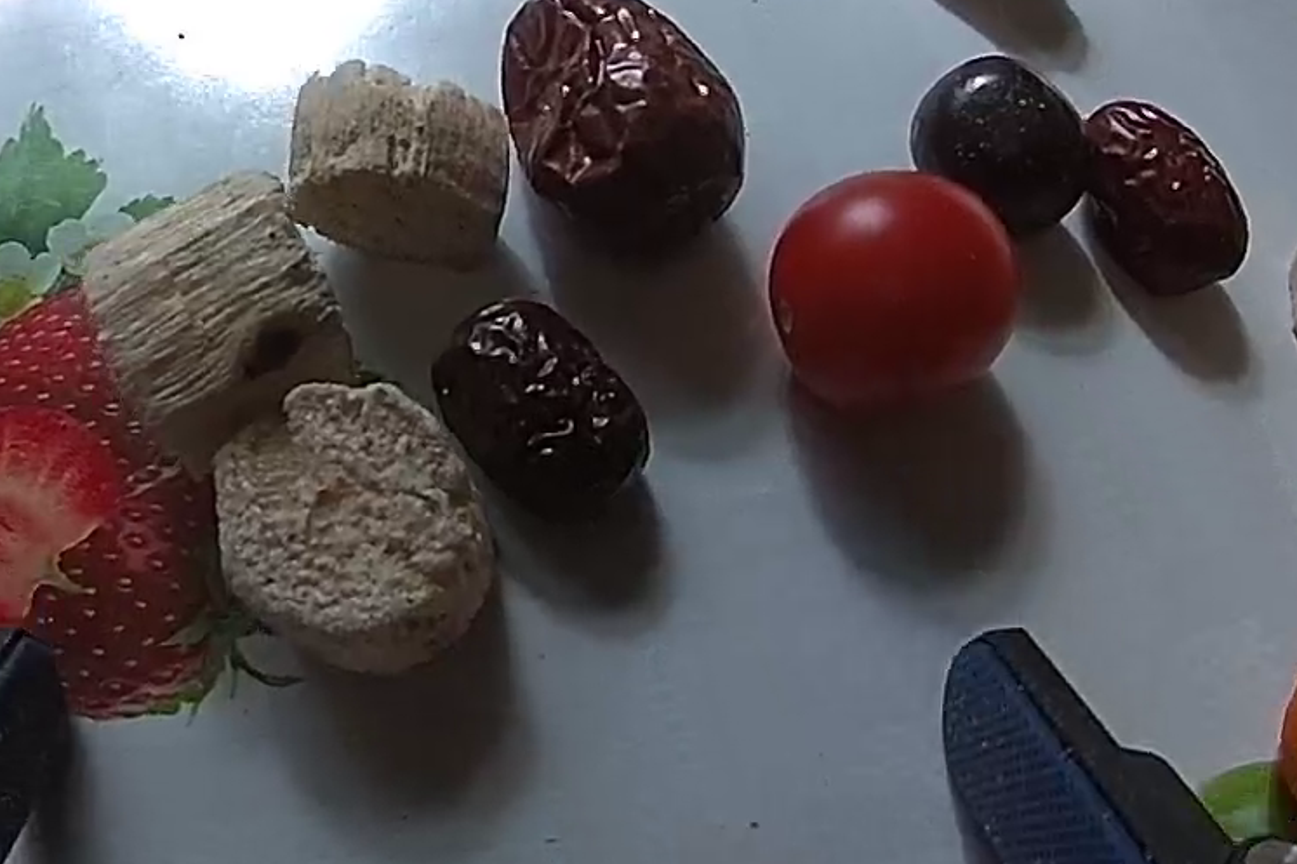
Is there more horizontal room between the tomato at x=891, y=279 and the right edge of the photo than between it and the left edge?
no
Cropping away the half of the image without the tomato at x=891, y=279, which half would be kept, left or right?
right
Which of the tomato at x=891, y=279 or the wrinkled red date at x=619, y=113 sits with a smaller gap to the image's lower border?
the tomato
